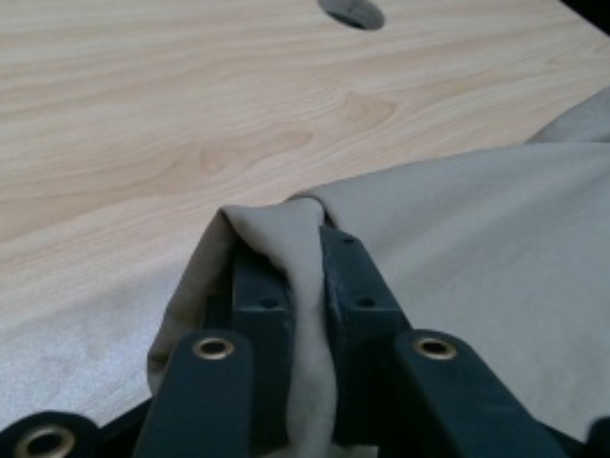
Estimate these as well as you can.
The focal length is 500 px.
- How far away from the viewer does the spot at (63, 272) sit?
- ~16.1cm
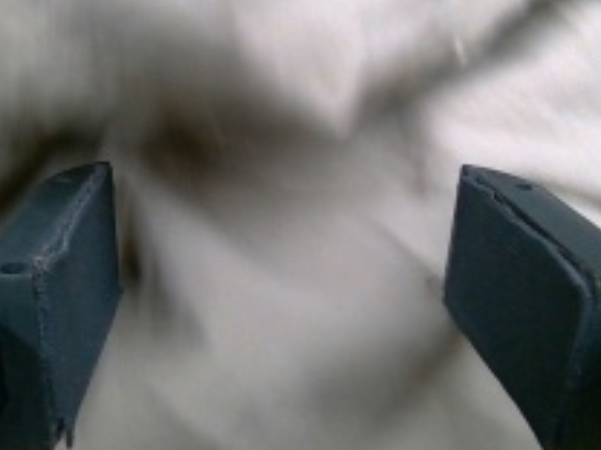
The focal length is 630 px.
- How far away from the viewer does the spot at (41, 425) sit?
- ~7.3cm
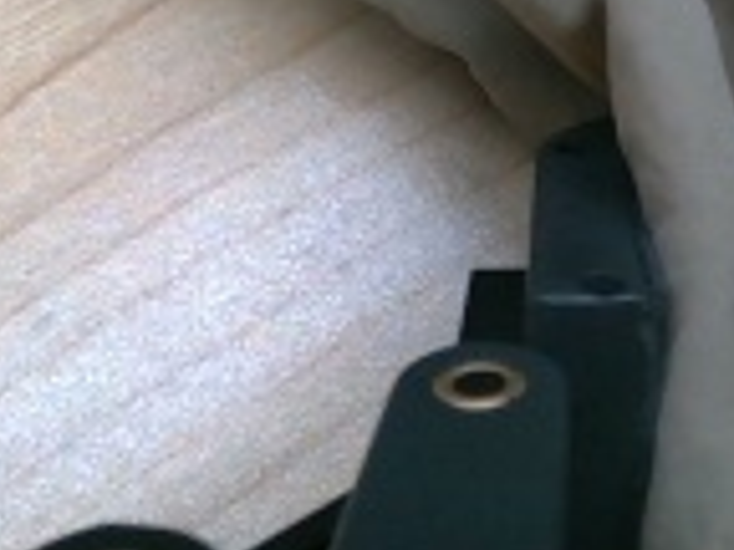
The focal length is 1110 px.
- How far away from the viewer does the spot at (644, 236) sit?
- ~8.5cm
